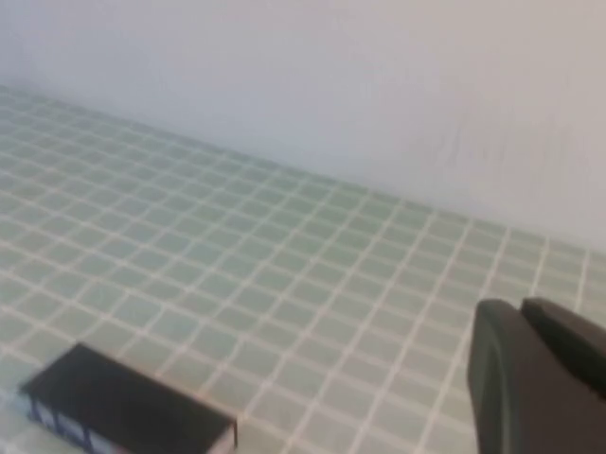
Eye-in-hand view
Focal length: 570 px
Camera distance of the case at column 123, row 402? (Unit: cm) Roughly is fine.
46 centimeters or so.
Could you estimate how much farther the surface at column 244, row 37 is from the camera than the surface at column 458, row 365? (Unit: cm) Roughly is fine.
The surface at column 244, row 37 is 22 centimeters farther back.
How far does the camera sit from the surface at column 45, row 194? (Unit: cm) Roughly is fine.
Around 77 centimeters.
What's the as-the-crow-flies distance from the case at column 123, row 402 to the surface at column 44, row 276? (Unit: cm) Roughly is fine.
Around 24 centimeters, point to point.
